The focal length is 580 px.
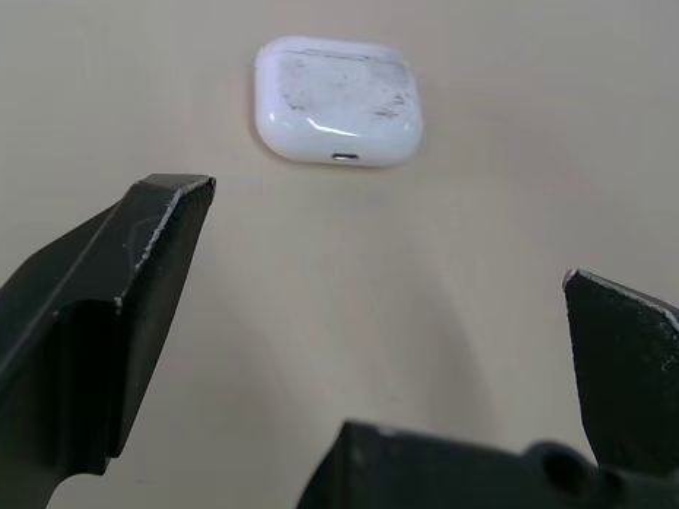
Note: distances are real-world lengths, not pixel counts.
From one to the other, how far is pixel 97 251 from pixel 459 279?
3.73 inches

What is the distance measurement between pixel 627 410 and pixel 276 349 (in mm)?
69

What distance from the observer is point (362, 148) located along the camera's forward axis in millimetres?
153

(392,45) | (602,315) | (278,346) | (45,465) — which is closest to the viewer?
(45,465)

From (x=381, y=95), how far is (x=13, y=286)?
0.388 feet

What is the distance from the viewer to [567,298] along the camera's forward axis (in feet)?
0.330

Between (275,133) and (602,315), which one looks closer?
(602,315)

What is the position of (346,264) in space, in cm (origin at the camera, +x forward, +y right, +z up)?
(14.0, 0.2, -0.2)

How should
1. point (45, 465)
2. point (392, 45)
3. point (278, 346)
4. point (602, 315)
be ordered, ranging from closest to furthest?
point (45, 465)
point (602, 315)
point (278, 346)
point (392, 45)

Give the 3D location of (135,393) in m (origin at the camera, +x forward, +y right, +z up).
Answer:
(0.071, -0.025, -0.017)

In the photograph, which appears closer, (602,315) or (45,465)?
(45,465)

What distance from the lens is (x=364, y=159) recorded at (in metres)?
0.153

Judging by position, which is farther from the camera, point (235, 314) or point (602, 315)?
point (235, 314)

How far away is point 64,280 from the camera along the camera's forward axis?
0.064 metres

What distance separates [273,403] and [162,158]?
0.235 ft

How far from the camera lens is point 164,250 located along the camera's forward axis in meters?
0.074

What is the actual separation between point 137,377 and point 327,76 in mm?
115

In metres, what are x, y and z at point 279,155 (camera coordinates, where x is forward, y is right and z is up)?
(0.153, -0.016, 0.026)

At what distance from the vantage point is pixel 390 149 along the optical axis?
0.154 meters

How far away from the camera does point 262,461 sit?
0.101 metres

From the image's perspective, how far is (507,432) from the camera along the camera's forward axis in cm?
12.3

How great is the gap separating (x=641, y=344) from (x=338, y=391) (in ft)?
0.202

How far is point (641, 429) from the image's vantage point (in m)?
0.080
